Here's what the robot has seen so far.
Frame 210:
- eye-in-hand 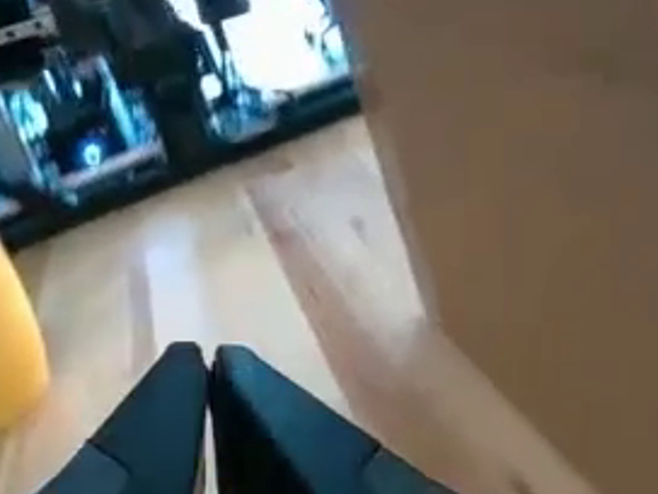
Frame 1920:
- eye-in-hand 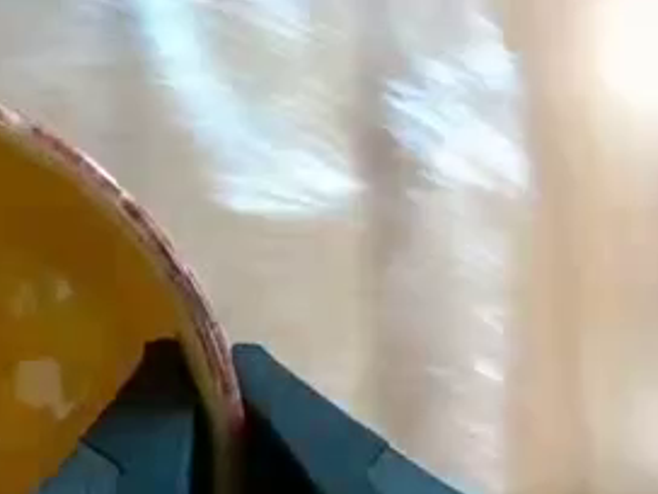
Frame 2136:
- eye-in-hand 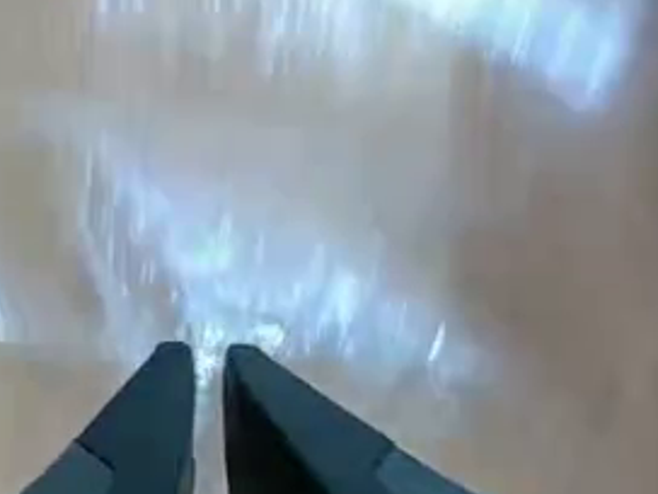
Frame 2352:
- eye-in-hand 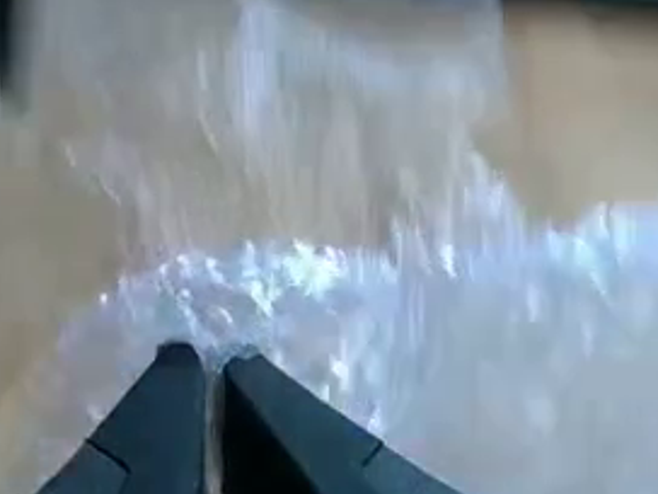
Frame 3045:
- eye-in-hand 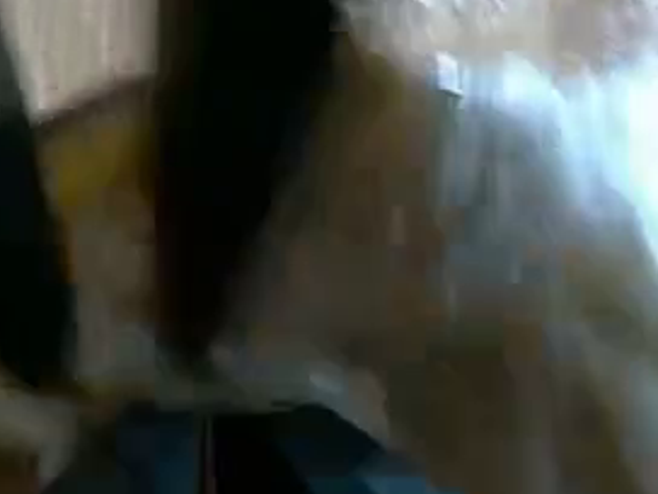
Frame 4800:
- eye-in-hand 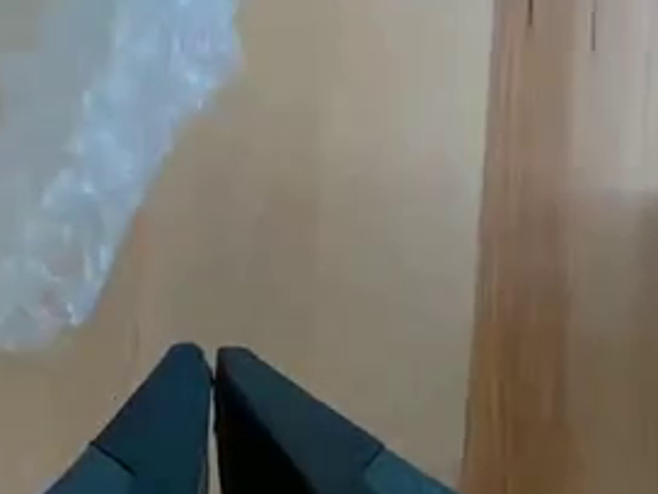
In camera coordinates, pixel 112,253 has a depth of one hundred eighty-two millimetres.
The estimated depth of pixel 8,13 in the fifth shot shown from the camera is one hundred thirty-eight millimetres.
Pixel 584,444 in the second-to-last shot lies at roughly one hundred thirty-six millimetres from the camera.
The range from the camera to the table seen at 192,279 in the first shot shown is five hundred seventy-seven millimetres.
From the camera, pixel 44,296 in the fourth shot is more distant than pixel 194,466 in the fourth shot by one hundred fifty-three millimetres.
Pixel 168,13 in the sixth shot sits one hundred eighty-two millimetres from the camera.
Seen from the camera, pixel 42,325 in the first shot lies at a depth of five hundred seventy-eight millimetres.
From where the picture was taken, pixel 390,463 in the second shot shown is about seventy-four millimetres away.
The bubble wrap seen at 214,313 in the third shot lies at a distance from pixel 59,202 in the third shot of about forty-five millimetres.
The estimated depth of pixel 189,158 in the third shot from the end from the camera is two hundred sixty-five millimetres.
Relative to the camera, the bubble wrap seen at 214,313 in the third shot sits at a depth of one hundred eighty-four millimetres.
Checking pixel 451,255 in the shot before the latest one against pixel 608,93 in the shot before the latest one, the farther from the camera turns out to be pixel 608,93 in the shot before the latest one.
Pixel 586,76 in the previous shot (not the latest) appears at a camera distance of one hundred sixty-two millimetres.
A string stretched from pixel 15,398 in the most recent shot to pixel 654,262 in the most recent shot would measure one hundred sixty-five millimetres.
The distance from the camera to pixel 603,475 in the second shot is three hundred five millimetres.
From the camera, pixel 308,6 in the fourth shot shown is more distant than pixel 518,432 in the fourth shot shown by sixty-seven millimetres.
